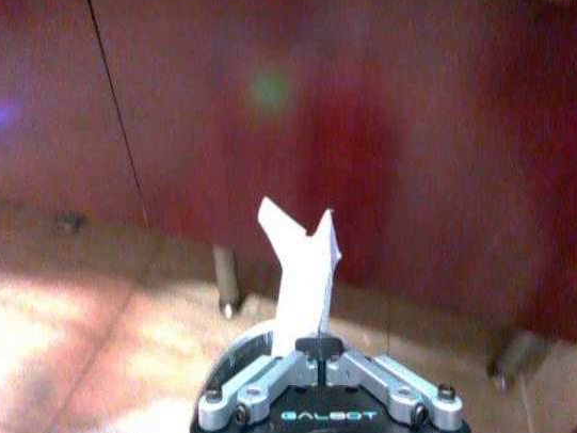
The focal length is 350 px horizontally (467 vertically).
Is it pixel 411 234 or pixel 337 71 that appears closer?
pixel 337 71

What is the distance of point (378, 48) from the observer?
415 mm

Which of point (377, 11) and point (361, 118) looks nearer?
point (377, 11)

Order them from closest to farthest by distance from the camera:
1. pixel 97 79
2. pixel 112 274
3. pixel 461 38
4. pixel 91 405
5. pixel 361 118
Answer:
pixel 461 38, pixel 361 118, pixel 97 79, pixel 91 405, pixel 112 274

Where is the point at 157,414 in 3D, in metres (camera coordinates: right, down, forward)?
(-0.251, 0.285, 0.661)

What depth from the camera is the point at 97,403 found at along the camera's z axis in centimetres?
67.2

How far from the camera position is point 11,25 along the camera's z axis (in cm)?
53.2

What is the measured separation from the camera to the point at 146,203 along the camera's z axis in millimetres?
646

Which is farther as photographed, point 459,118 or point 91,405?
point 91,405

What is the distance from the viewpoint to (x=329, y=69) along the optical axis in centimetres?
44.2

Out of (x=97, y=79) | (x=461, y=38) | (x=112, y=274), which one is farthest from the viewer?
(x=112, y=274)

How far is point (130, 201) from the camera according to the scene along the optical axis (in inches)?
25.46

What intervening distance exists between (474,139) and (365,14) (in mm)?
182

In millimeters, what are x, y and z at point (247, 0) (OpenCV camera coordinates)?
(-48, -194, 427)

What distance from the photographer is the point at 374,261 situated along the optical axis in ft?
1.883

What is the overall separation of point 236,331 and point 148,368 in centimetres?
18.8

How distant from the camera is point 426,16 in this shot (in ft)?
1.264

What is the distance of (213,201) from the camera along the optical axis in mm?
601

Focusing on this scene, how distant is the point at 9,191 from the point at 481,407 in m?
1.015

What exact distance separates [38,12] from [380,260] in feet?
1.889

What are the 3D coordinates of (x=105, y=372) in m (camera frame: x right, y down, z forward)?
(-0.375, 0.240, 0.712)

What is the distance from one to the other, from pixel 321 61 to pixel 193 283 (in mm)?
569

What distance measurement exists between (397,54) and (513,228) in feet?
0.841
